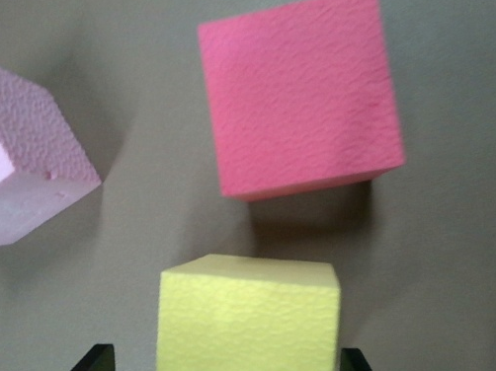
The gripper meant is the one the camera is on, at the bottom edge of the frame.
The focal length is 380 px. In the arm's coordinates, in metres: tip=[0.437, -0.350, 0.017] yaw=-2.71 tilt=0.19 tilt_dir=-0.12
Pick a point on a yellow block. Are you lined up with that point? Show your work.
Yellow block: pixel (247, 351)
Where the gripper would land: (227, 366)
Gap right in the image ≈ 0.015 m
Gap up in the image ≈ 0.019 m
Image right, in the arm's axes = (cos(yaw), sin(yaw)) = (cos(-2.71), sin(-2.71)) = (-0.908, -0.418)
Image up, in the arm's axes = (-sin(yaw), cos(yaw)) = (0.418, -0.908)
Move = gap right · image right + gap up · image up = 0.015 · (-0.908, -0.418) + 0.019 · (0.418, -0.908) = (-0.006, -0.024) m
New position = tip + move = (0.437, -0.350) + (-0.006, -0.024) = (0.431, -0.374) m
Distance to move = √((-0.006)² + (-0.024)²) = 0.025 m
Lined up (within 0.02 m)? 0.025 ≥ 0.02, so no
